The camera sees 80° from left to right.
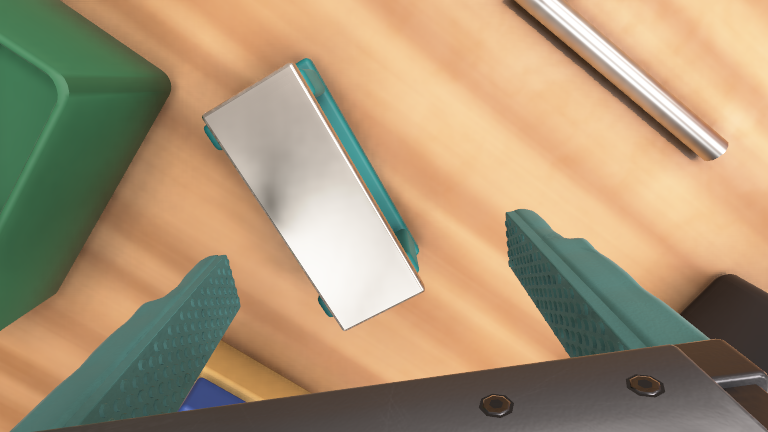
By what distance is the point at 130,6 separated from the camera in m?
0.266

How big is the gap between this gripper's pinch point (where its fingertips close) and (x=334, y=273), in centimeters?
5.4

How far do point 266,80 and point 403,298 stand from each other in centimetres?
12.5

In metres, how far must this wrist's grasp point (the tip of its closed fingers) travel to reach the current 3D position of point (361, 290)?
0.056

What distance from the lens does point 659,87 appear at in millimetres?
266

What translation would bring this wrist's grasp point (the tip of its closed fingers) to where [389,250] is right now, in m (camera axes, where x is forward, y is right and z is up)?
(0.045, 0.009, 0.001)

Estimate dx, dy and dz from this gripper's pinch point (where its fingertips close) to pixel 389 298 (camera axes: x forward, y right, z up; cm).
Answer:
(5.3, 0.9, -2.5)

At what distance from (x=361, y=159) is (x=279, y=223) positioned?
0.252 feet

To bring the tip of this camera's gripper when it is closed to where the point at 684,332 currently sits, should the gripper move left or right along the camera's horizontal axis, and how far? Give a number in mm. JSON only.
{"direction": "right", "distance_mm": 65}

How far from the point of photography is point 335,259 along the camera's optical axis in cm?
23.1

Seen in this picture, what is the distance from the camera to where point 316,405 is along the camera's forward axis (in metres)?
0.071

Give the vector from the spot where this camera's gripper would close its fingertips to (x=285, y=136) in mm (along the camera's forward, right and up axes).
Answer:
(29, -40, 55)

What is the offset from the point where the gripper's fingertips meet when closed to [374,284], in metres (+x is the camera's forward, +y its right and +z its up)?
(0.051, 0.001, -0.017)

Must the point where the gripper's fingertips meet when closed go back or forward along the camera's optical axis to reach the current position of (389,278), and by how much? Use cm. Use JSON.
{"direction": "forward", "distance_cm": 5.0}

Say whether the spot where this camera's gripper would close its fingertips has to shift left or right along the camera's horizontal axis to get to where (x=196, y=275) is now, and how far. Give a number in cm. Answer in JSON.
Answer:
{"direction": "left", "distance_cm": 6.1}

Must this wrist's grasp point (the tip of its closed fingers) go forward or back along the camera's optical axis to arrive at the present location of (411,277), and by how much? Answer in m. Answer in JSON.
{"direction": "forward", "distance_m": 0.050}

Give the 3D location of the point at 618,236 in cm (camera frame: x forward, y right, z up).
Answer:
(30.9, 15.8, -1.4)

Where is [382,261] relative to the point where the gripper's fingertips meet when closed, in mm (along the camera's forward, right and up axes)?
(47, 5, -5)

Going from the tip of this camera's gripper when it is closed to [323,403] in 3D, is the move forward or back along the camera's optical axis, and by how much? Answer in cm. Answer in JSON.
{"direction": "back", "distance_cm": 11.4}

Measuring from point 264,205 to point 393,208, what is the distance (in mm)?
93
